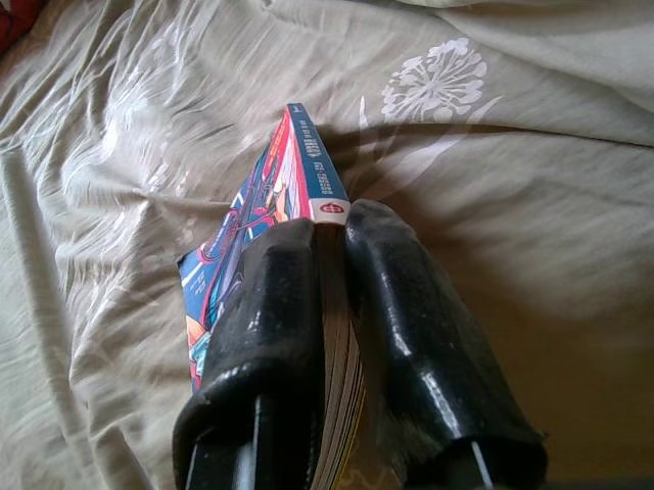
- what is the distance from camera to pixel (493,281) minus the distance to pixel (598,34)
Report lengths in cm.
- 4.0 centimeters.
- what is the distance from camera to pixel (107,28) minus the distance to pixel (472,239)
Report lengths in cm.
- 40.9 centimeters.
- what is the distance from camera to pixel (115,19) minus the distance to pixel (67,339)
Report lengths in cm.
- 21.1 centimeters.
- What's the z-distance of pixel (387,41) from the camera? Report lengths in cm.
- 27.6 centimeters.
